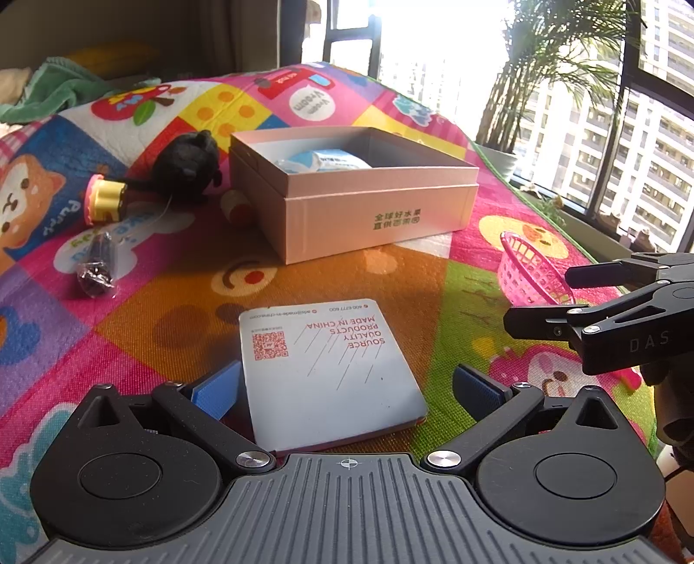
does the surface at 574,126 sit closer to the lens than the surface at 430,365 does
no
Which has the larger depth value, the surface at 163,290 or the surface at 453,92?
surface at 453,92
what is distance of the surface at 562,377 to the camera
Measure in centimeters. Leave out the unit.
16.7
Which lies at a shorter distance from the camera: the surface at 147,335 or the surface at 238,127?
surface at 147,335
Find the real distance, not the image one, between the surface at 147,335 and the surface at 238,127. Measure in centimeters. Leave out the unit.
33.6
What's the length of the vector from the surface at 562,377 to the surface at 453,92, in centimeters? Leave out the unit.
254.5
